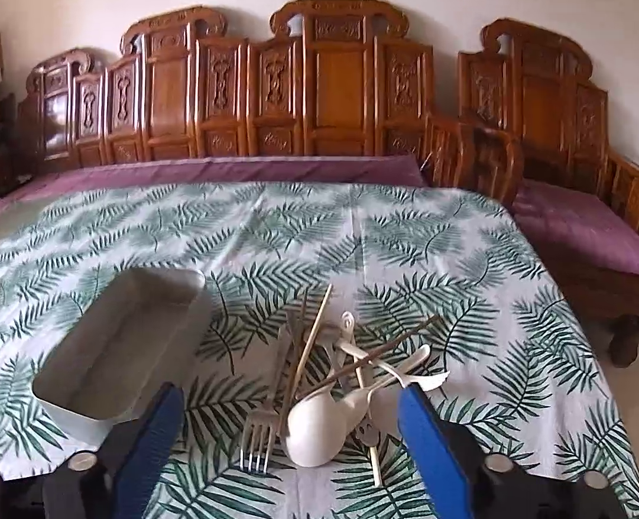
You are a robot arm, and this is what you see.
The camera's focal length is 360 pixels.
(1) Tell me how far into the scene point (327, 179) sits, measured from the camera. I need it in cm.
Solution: About 110.4 centimetres.
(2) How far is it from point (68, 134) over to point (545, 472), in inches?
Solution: About 81.0 inches.
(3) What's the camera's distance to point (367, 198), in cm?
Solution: About 70.0 centimetres.
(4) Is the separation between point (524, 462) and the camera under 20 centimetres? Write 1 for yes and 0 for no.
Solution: 0
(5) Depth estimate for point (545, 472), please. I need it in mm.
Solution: About 231 millimetres.
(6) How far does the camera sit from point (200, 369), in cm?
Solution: About 33.7 centimetres.
